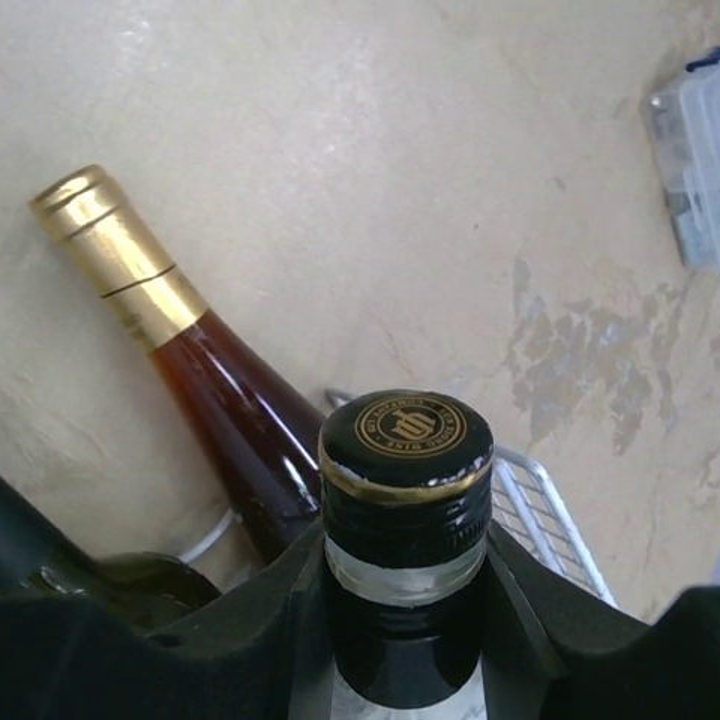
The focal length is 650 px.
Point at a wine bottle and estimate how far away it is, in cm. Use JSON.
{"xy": [408, 443], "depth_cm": 10.5}
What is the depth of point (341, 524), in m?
0.104
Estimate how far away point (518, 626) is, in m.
0.077
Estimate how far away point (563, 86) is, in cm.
38.2
